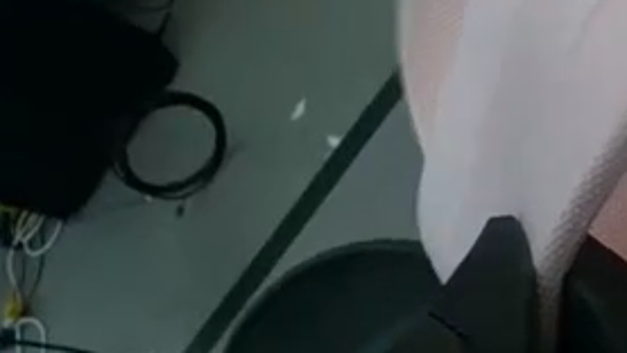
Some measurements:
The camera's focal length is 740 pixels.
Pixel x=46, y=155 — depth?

roughly 2153mm

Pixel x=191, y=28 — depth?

roughly 2296mm

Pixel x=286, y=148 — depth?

roughly 1823mm

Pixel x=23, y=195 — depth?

roughly 2158mm

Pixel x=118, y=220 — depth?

roughly 2181mm

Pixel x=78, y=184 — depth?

roughly 2228mm

